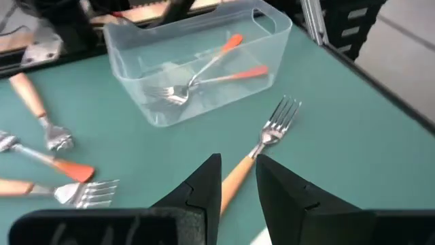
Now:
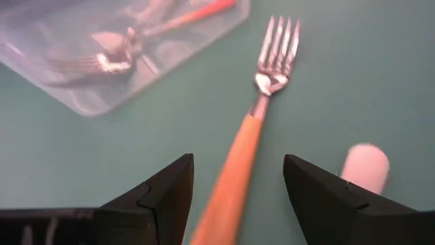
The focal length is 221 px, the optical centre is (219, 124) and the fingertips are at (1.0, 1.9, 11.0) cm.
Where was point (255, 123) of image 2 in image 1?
[249, 161]
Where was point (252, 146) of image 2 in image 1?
[243, 175]
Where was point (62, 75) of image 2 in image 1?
[146, 97]
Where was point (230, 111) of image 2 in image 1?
[238, 149]
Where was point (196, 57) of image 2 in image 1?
[229, 106]
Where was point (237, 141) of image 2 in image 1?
[235, 170]
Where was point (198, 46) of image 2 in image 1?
[233, 99]
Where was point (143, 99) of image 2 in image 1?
[190, 125]
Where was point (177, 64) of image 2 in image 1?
[216, 107]
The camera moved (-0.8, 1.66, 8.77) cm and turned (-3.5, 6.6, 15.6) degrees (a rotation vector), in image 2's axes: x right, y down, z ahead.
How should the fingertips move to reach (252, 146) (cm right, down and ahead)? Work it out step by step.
Same point in image 1: (243, 175)
Lens distortion: small
Without the rotation = (243, 175) rotated by (3.5, -6.6, -15.6) degrees = (228, 156)
Disparity in x = 228 - 252 = -24 px
Pixels from centre = 228 - 219 = 9 px
Depth = (focal length * move right - pixels from centre * move ahead) / disparity = (221 * (-0.8) - 9 * 8.77) / (-24) = (-176.8 - 78.93) / (-24) = -255.73 / (-24) = 10.7 cm
Right of the camera = (x - centre x) * depth / focal length = (252 - 219) * 10.7 / 221 = 1.6 cm
Down from the camera = (y - centre y) * depth / focal length = (146 - 124) * 10.7 / 221 = 1.1 cm
From the fingertips = (right, down, depth) - fingertips = (1.6, 1.1, 10.7) - (1.0, 1.9, 11.0) = (0.6, -0.8, -0.3) cm
Between the fingers? yes
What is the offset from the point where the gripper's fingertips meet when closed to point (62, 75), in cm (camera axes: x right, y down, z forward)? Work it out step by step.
Same point in image 1: (146, 97)
Lens distortion: small
Without the rotation = (146, 97) rotated by (3.5, -6.6, -15.6) degrees = (109, 107)
Disparity in x = 109 - 62 = 47 px
Pixels from centre = 109 - 219 = -110 px
Depth = (focal length * move right - pixels from centre * move ahead) / disparity = (221 * (-0.8) - (-110) * 8.77) / 47 = (-176.8 - (-964.7)) / 47 = 787.9 / 47 = 16.8 cm
Right of the camera ≈ -12.1 cm
Down from the camera ≈ -3.8 cm
From the fingertips = (right, down, depth) - fingertips = (-12.1, -3.8, 16.8) - (1.0, 1.9, 11.0) = (-13.1, -5.7, 5.8) cm
Between the fingers? no
